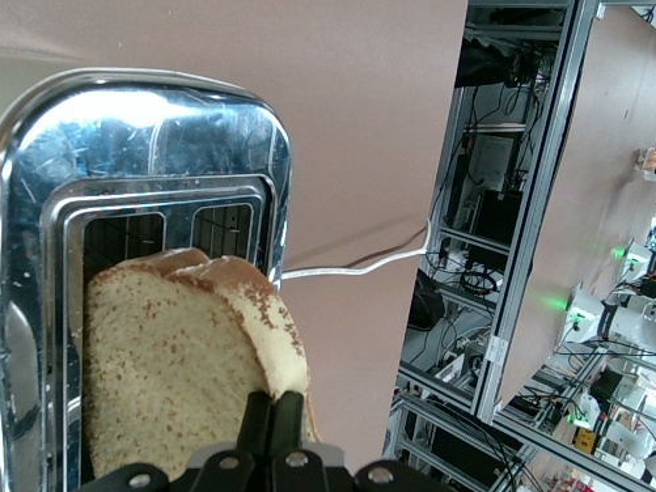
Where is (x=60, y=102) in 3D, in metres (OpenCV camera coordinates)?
(-0.095, -0.051, 0.174)

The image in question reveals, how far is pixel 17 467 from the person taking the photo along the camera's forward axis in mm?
203

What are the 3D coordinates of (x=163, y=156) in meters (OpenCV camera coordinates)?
(-0.069, -0.037, 0.207)

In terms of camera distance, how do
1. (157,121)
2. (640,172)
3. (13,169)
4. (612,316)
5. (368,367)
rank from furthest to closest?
1. (640,172)
2. (612,316)
3. (368,367)
4. (157,121)
5. (13,169)

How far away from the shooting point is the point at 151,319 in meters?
0.182

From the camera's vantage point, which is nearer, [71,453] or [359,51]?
[71,453]

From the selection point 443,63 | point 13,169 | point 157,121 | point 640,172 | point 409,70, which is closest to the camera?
point 13,169

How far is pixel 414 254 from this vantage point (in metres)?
0.789

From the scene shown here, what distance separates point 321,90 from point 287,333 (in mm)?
423

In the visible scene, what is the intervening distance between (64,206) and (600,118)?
5.139 ft

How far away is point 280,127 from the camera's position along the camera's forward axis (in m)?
0.258

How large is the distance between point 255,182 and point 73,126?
3.75 inches

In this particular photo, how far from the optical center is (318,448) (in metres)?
0.132

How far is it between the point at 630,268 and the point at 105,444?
2.920 meters

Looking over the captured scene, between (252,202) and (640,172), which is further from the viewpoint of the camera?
(640,172)

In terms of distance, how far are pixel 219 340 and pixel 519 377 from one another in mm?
1635

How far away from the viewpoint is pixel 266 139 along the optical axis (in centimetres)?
25.1

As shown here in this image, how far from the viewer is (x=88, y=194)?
18.7cm

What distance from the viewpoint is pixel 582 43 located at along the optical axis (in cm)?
117.8

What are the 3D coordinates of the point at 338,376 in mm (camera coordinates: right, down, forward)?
(14, 188, 739)

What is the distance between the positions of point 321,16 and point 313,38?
24mm

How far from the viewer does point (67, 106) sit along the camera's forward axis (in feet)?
0.574

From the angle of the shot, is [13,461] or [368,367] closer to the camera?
[13,461]
